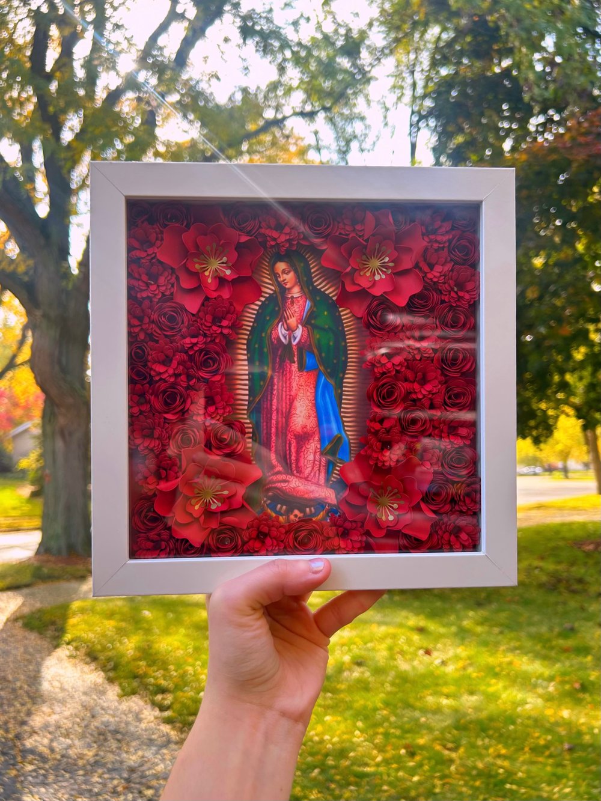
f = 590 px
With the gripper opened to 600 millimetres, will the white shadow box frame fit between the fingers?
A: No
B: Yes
B
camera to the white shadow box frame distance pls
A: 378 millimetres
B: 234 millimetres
A
